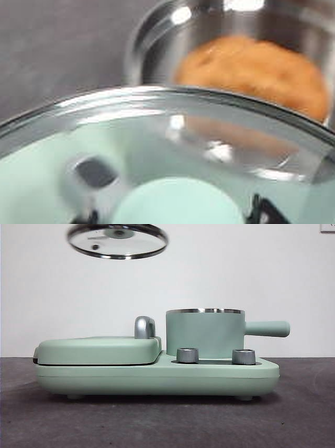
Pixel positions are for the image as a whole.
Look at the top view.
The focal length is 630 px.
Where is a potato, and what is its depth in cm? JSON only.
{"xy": [253, 74], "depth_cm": 36.3}
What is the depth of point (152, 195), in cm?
12.3
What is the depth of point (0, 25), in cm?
58.5
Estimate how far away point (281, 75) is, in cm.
36.2
